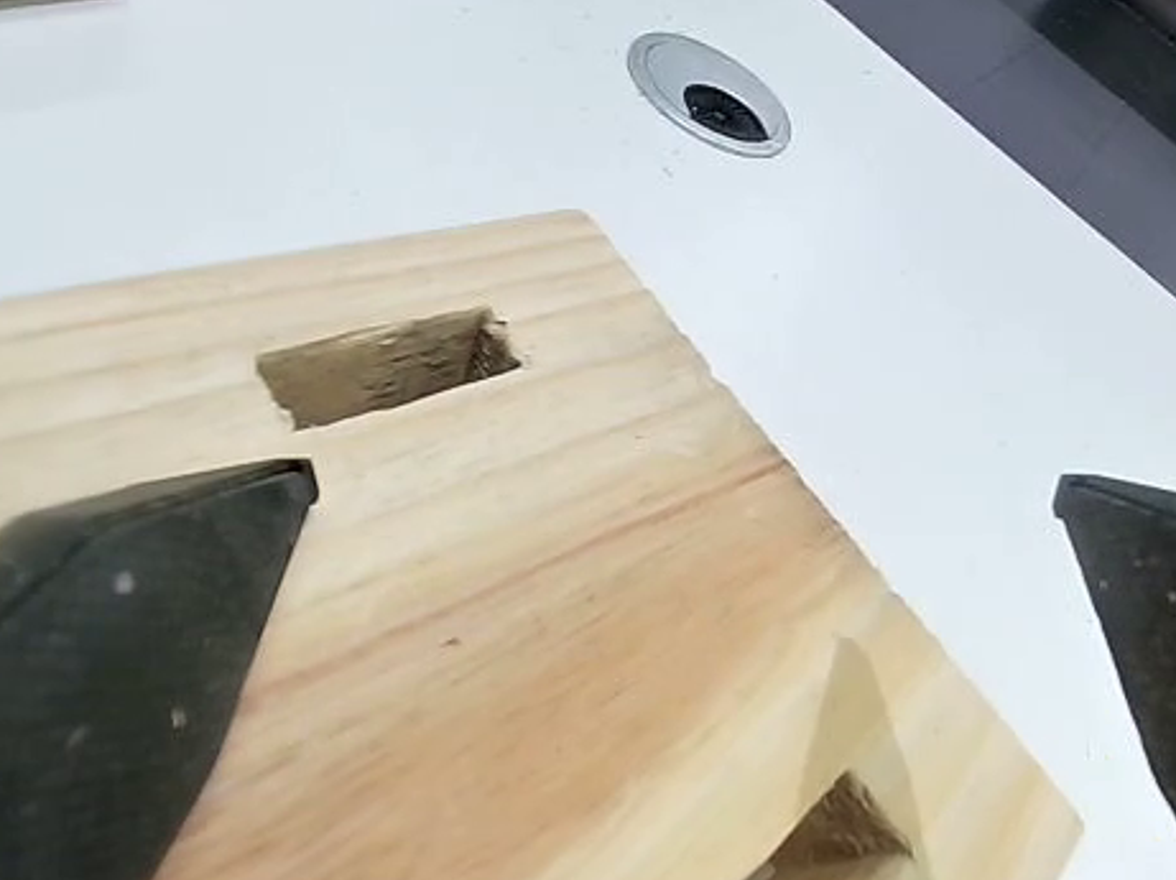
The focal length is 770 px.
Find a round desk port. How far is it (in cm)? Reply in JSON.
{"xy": [702, 93], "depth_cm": 24.0}
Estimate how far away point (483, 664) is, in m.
0.088
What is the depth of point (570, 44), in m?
0.222
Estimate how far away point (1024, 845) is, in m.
0.101
